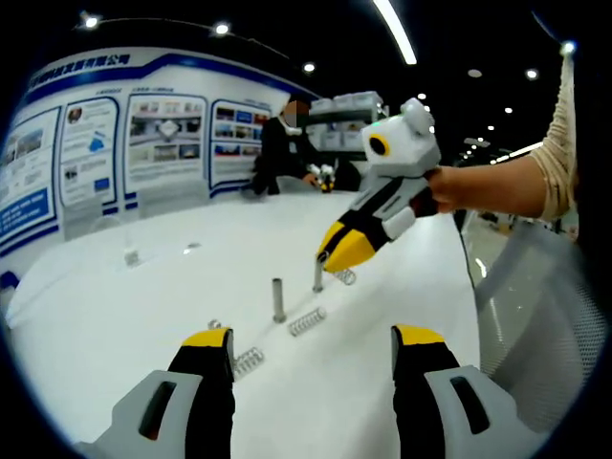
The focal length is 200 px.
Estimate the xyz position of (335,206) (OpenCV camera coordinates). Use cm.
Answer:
(13.8, -14.9, 104.6)

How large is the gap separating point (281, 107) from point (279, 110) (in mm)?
76

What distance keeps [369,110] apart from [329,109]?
57.1 centimetres

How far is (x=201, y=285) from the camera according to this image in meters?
0.297

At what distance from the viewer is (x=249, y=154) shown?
8.144 ft

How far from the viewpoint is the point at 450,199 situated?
0.644ft

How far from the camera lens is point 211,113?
187.3 cm

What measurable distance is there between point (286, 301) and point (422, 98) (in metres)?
4.757

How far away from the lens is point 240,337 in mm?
204

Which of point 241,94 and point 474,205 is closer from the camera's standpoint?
point 474,205

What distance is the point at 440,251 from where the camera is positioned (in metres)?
0.465

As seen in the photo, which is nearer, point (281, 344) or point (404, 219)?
point (404, 219)

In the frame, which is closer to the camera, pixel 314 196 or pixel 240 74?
pixel 314 196

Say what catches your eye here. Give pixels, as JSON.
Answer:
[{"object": "ceiling strips", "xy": [394, 29]}]

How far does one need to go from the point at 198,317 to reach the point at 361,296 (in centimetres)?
23.8

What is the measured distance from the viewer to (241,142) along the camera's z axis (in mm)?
2337

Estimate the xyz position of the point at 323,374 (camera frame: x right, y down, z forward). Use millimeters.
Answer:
(14, 135, 162)

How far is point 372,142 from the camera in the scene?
0.191m
